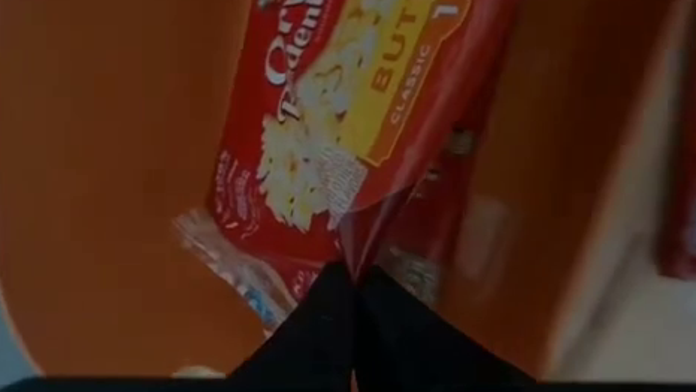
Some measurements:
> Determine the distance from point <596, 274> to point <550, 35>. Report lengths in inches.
roughly 3.8 in
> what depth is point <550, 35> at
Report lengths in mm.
192 mm from the camera.
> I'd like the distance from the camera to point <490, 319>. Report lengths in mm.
Looks like 219 mm.
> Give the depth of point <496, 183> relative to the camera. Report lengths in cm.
About 20.7 cm.
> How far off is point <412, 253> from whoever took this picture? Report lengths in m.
Around 0.202 m.
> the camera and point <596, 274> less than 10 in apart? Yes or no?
yes
